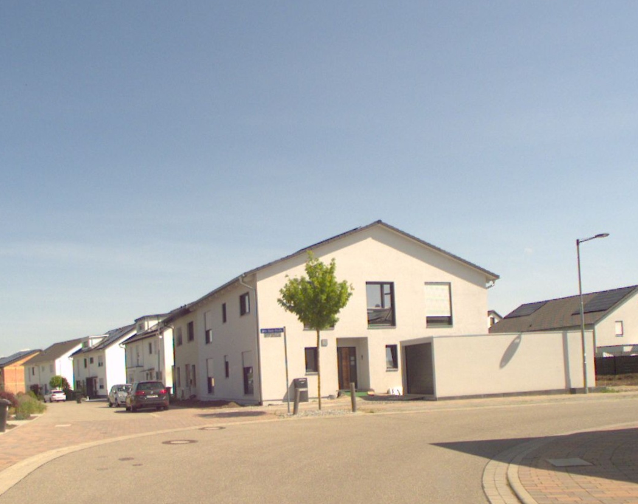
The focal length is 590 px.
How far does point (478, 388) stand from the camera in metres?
24.7

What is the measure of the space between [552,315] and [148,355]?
4370 centimetres

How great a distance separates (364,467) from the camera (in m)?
8.83

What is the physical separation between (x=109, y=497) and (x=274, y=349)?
20.1m

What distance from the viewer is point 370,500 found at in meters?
6.67

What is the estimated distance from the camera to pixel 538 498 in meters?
6.68

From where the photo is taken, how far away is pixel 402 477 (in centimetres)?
824

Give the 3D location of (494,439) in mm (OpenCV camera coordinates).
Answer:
(3591, 3872, 12359)

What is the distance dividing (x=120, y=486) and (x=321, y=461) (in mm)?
3594

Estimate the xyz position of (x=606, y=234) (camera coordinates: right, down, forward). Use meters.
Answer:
(11.15, -0.41, 25.95)

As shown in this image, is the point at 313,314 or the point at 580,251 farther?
the point at 580,251

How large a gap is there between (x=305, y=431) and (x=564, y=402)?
1125 cm

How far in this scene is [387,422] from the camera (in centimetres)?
1622

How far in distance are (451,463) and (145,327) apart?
173 ft

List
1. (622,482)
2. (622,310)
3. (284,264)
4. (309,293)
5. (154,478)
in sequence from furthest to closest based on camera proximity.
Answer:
(622,310)
(284,264)
(309,293)
(154,478)
(622,482)

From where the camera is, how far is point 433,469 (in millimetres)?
8835

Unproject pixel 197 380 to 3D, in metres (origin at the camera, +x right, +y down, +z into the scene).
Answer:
(-7.95, 8.15, 36.93)

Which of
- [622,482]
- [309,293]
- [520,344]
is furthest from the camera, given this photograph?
[520,344]

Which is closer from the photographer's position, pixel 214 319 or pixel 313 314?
pixel 313 314

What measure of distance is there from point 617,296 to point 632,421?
2133 inches

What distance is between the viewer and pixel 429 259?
31.5 meters

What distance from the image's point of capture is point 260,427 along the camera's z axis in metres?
15.6

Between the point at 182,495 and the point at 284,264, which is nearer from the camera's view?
the point at 182,495
